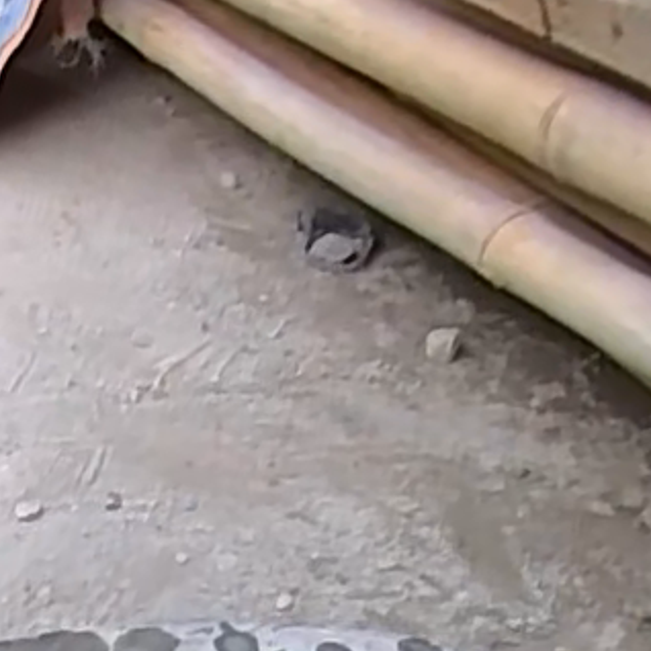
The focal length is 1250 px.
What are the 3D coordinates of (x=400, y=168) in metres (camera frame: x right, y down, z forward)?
(0.051, -0.107, 0.854)

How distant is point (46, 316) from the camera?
984mm

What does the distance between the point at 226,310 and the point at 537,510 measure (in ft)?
1.035

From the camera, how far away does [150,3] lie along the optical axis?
1.112 meters

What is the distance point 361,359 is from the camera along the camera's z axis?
954 mm

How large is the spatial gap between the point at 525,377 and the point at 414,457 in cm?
15.1

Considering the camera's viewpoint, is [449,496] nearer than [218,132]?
Yes

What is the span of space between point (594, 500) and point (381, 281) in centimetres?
29.3

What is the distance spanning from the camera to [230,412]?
0.894 metres

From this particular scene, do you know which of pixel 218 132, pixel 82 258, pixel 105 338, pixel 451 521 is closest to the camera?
pixel 451 521

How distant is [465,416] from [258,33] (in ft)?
1.081

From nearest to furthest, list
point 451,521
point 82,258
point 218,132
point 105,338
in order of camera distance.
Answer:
point 451,521 → point 105,338 → point 82,258 → point 218,132

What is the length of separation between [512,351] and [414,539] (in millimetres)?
255

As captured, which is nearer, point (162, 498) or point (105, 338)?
point (162, 498)

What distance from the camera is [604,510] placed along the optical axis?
81.9 centimetres

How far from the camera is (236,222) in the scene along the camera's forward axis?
1.127m

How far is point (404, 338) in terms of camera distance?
97.8 centimetres

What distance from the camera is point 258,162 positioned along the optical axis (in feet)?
3.942

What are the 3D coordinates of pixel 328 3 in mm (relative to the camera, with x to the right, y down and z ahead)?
(2, -220, 849)

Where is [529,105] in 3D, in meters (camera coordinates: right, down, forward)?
(0.115, -0.124, 0.707)

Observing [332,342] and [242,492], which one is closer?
[242,492]

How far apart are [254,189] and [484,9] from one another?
20.03 inches

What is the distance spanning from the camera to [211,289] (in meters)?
1.022
